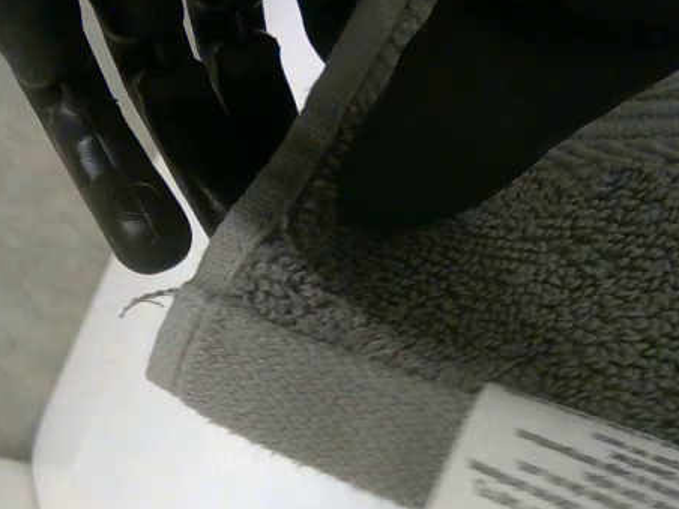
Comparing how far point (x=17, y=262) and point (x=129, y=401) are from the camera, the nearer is point (x=129, y=401).
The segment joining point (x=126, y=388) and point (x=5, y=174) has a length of 0.260m.
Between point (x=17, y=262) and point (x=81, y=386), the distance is 0.146m.
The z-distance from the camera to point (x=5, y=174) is 0.557m.
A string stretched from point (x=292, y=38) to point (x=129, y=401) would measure 0.305m.
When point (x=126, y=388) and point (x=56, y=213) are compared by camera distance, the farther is point (x=56, y=213).
